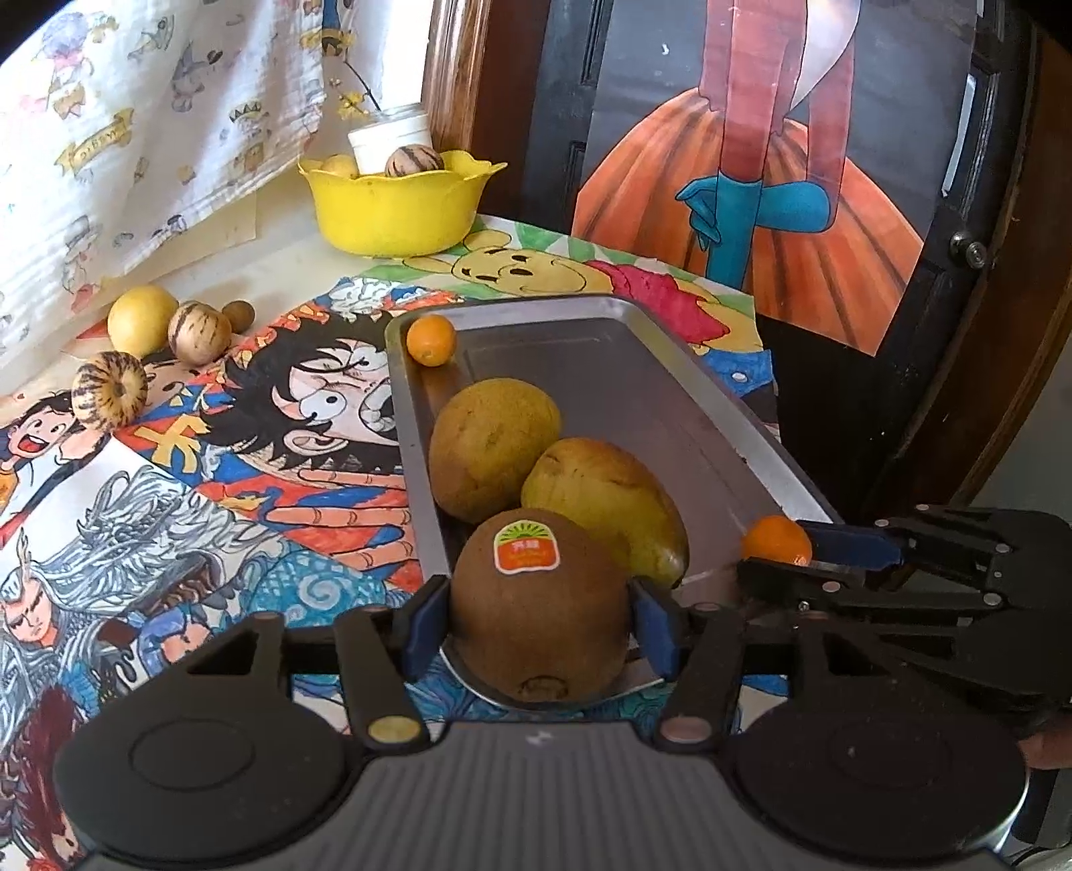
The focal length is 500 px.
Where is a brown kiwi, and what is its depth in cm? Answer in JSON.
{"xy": [541, 600], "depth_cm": 12.0}
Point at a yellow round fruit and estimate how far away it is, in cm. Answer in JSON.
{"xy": [139, 315], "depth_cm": 26.3}
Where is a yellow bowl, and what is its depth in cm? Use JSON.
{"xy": [422, 213], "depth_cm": 41.9}
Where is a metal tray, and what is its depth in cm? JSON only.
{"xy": [623, 382], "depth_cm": 32.7}
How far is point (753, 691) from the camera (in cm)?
16.8
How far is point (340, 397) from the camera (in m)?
0.281
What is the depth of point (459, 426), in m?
0.205
